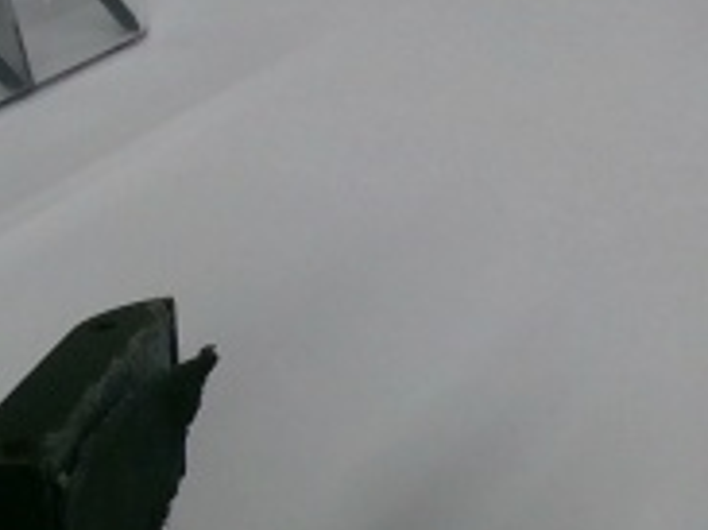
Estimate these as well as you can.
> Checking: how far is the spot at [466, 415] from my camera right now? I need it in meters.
Roughly 0.198 m.
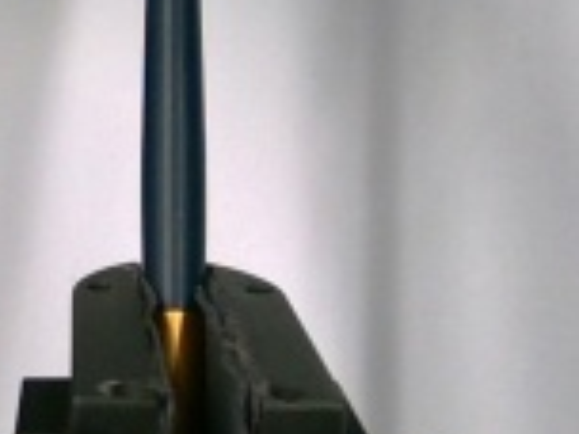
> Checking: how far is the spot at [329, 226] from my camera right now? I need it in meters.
Roughly 0.239 m.
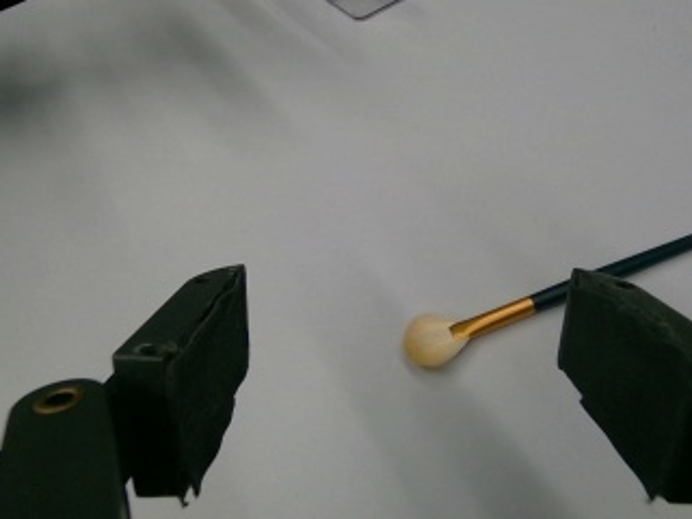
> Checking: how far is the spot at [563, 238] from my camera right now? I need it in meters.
Roughly 0.208 m.
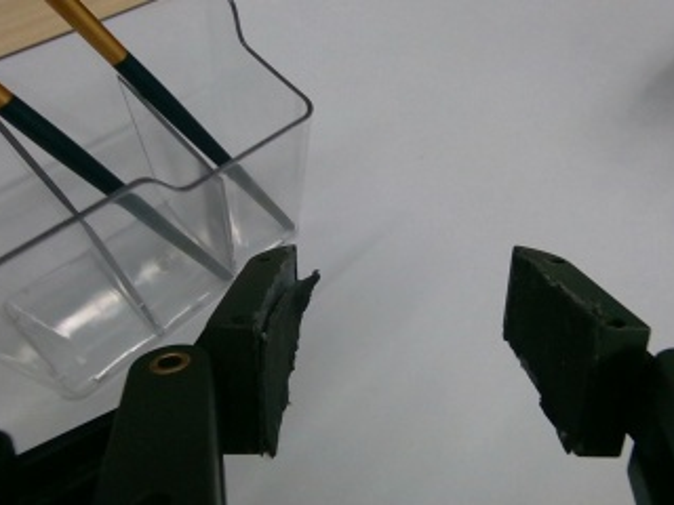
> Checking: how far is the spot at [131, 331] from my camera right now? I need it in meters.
Roughly 0.187 m.
